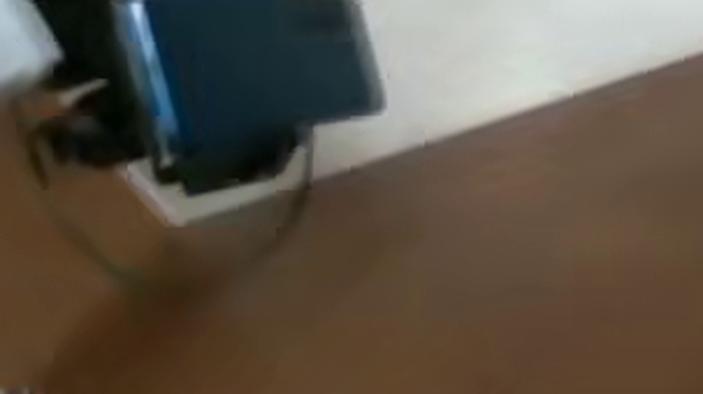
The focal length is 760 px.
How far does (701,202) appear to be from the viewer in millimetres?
434

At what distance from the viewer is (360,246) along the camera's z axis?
67.7 cm

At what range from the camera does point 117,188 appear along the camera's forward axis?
1.13 m

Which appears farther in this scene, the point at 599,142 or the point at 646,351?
the point at 599,142

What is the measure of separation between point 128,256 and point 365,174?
0.47 meters

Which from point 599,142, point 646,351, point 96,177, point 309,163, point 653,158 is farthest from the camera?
point 96,177

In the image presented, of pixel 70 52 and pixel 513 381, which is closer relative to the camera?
pixel 513 381

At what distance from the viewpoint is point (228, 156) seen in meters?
0.42

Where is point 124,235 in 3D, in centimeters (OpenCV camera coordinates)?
(-32.4, 5.3, 112.1)

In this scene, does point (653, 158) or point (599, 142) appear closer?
point (653, 158)

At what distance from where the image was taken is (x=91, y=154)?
505 mm

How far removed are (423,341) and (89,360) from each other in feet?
1.68

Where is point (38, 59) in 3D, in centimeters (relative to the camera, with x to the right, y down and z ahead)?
(-19.3, -8.7, 48.2)

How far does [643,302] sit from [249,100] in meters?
0.24

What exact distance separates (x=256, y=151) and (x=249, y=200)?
0.56m

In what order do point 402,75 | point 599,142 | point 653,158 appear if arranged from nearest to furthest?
point 653,158
point 599,142
point 402,75

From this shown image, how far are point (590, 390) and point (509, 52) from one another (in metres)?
0.40

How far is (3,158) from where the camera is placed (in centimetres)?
104.2

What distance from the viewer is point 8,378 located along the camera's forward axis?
99.4 centimetres

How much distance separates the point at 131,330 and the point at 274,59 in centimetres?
54.3

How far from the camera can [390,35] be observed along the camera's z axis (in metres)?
0.76

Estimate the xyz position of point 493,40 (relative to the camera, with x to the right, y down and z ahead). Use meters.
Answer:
(0.136, -0.149, 0.703)

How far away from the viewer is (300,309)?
0.65 metres
